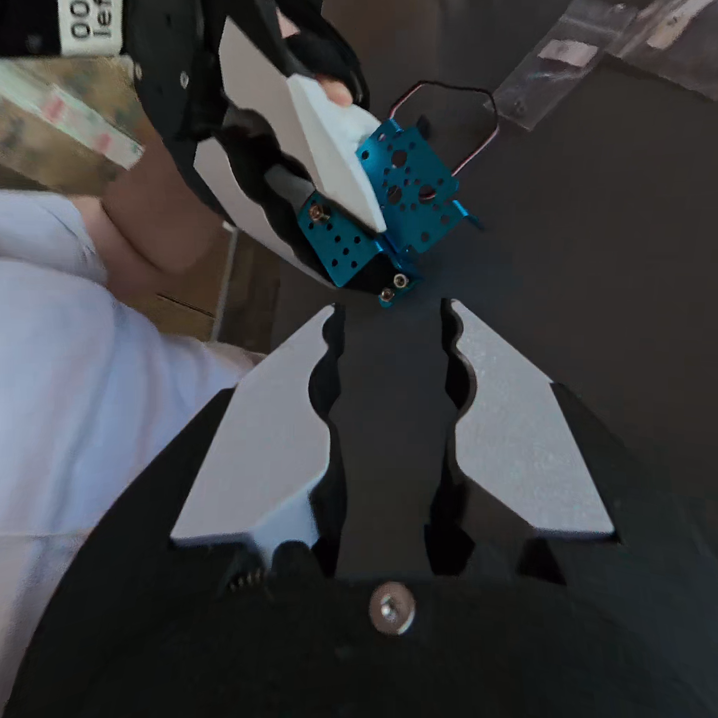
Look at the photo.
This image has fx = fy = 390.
How far back from the lens is the spot at x=120, y=215? -> 34 centimeters
Not the pixel distance, the real one: how far is the spot at x=649, y=436 from the spot at x=33, y=662? -> 14 centimeters
Depth of the spot at x=270, y=531 from the viewer? -> 7 centimeters
What's farther from the viewpoint: the spot at x=33, y=662 or the spot at x=649, y=410? -> The spot at x=649, y=410
I want to know how far the spot at x=670, y=296 is from the camera. -> 11 centimeters
Depth reading at the spot at x=649, y=436? -> 11 centimeters
